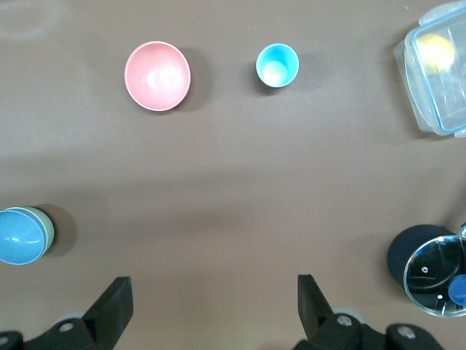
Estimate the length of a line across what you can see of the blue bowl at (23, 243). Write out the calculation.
Real size: about 11.6 cm
Edge pixels: (23, 213), (23, 264)
Size in pixels = 264 - 213 = 51 px
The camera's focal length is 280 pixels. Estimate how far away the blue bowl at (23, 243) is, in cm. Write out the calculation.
Distance = focal length * real size / size in pixels = 280 * 11.6 / 51 = 63.7 cm
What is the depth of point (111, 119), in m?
0.639
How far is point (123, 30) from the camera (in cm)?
60.2
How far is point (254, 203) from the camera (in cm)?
64.4
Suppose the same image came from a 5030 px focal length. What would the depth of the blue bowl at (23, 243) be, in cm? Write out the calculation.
Distance = focal length * real size / size in pixels = 5030 * 11.6 / 51 = 1144.1 cm
